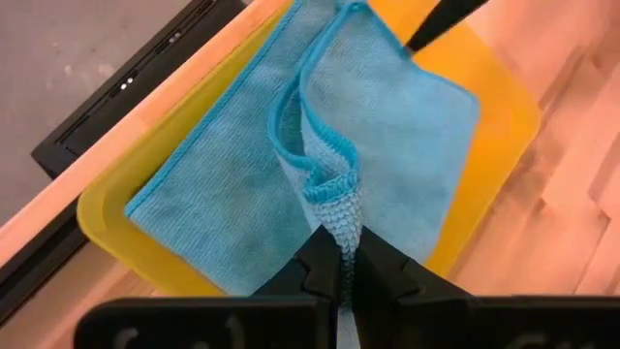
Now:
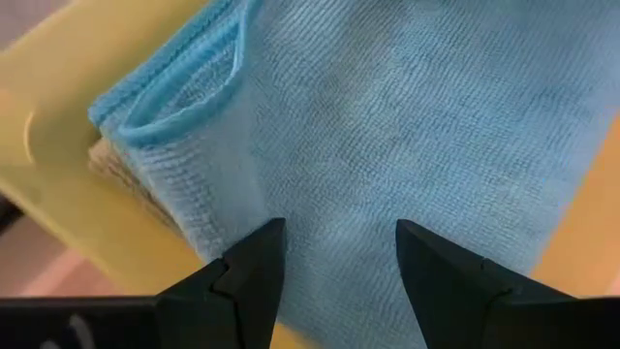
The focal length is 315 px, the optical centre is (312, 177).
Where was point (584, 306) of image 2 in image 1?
on the gripper
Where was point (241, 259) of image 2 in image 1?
on the gripper
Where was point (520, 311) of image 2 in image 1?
on the gripper
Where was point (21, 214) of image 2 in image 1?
[78, 249]
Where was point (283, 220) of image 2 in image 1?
on the gripper
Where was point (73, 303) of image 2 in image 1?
on the gripper
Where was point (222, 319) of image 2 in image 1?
on the gripper
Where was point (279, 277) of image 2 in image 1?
on the gripper
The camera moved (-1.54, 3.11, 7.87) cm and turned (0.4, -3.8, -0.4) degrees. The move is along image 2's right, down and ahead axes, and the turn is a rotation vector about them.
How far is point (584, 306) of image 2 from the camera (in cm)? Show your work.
In image 1: it moves with the camera, so can't triangulate
Estimated depth ≈ 4.0 cm
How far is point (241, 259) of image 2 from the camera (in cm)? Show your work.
In image 1: it moves with the camera, so can't triangulate
Estimated depth ≈ 7.4 cm
